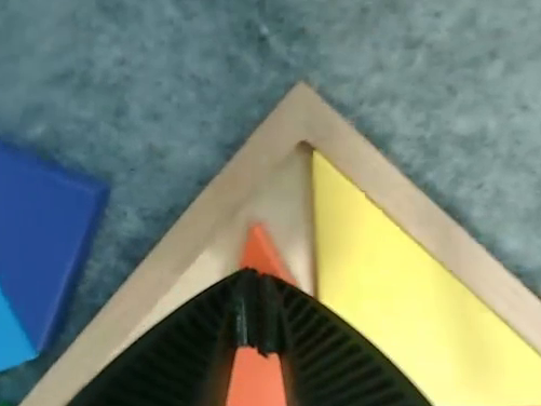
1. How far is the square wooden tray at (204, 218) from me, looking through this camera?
Its depth is about 12.2 cm.
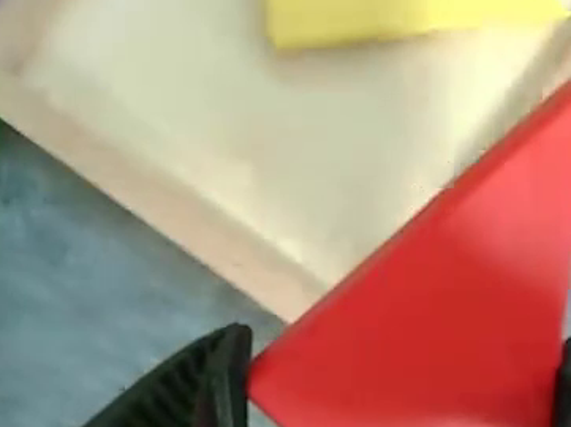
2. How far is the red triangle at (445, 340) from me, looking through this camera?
Its depth is about 10.7 cm.
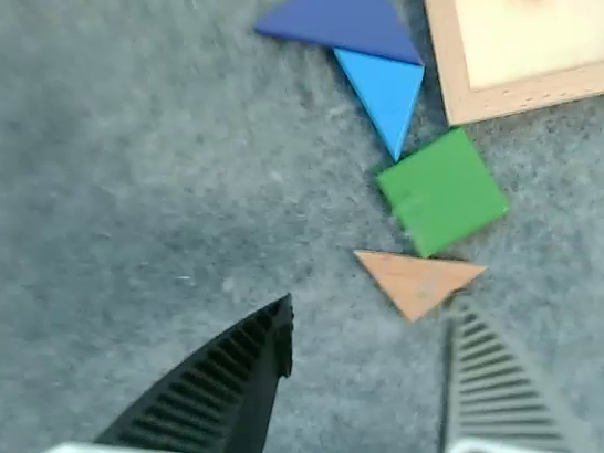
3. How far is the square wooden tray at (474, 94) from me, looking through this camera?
Its depth is about 18.3 cm.
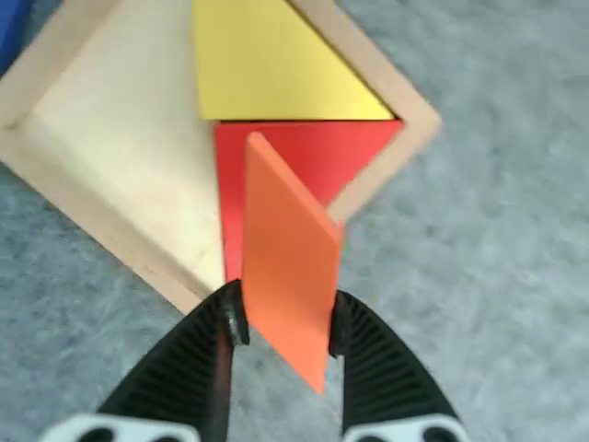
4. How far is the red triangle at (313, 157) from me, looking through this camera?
Its depth is about 15.2 cm.
